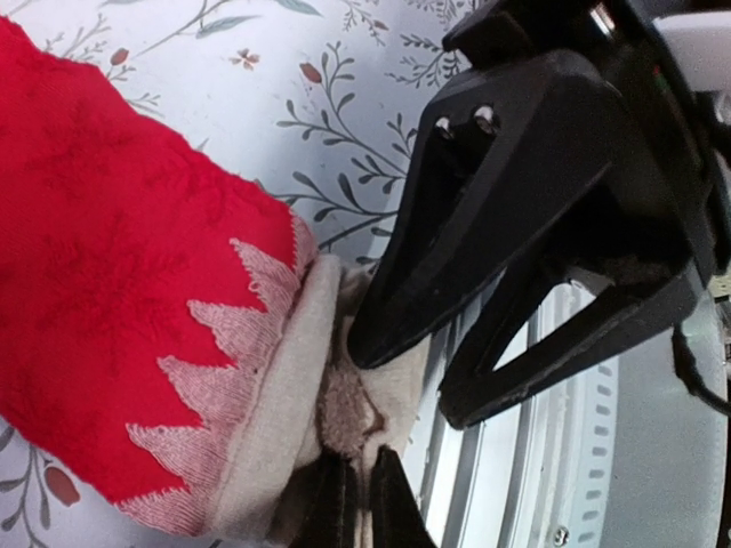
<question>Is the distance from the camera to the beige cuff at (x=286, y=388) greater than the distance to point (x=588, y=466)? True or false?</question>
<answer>false</answer>
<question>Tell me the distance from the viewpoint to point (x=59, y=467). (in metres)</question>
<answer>about 0.065 m</answer>
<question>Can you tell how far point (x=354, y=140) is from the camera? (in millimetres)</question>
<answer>about 134 mm</answer>
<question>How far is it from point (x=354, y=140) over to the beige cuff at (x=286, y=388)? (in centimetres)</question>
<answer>about 9.1 cm</answer>
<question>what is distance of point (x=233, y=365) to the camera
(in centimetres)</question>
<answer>about 7.5 cm</answer>
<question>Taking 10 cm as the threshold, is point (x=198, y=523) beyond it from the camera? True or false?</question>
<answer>false</answer>
